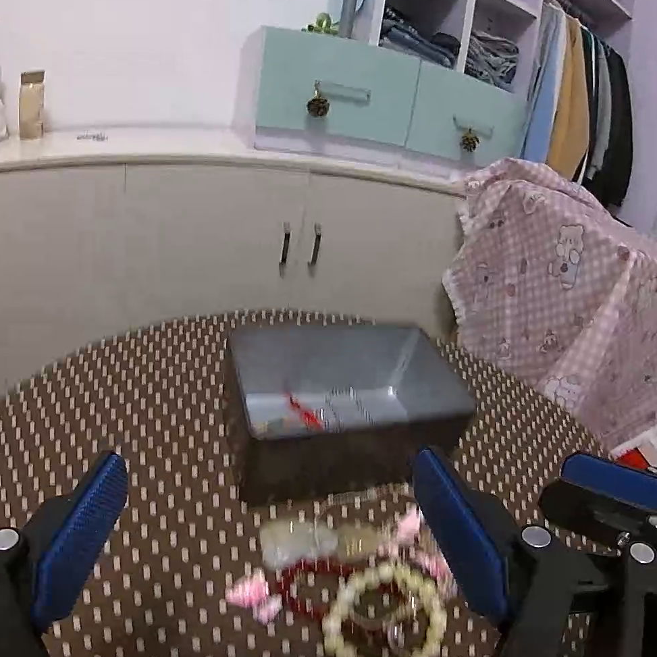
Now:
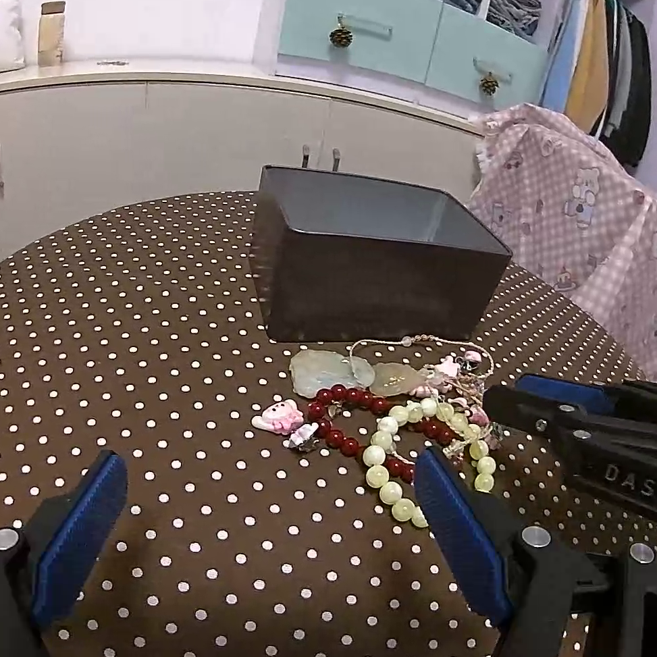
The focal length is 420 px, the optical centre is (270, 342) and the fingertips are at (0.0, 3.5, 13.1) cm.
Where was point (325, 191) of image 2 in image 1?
[290, 347]
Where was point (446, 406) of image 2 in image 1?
[403, 569]
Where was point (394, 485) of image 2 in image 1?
[349, 649]
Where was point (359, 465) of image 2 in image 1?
[319, 633]
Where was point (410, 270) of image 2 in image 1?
[369, 438]
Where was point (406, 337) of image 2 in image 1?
[373, 489]
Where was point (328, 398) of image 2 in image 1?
[293, 571]
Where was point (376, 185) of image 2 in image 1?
[340, 334]
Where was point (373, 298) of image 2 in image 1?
[338, 459]
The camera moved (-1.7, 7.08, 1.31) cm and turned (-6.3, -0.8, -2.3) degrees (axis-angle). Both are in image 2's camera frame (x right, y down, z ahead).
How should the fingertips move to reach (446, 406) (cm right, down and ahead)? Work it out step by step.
Same point in image 1: (403, 569)
Lens distortion: too large to triangulate
Depth ≈ 19.0 cm
Right of the camera ≈ 8.6 cm
Down from the camera ≈ 3.1 cm
Offset = (right, down, depth) − fingertips = (8.6, 3.1, 19.0) − (0.0, 3.5, 13.1) = (8.6, -0.4, 5.9) cm
Is that point where the fingertips would close? no
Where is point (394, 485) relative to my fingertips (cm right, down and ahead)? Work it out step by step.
Same point in image 1: (349, 649)
Lens distortion: too large to triangulate
Depth ≈ 15.7 cm
Right of the camera ≈ 5.0 cm
Down from the camera ≈ 5.8 cm
Offset = (right, down, depth) − fingertips = (5.0, 5.8, 15.7) − (0.0, 3.5, 13.1) = (5.0, 2.3, 2.6) cm
Is that point where the fingertips would close? no
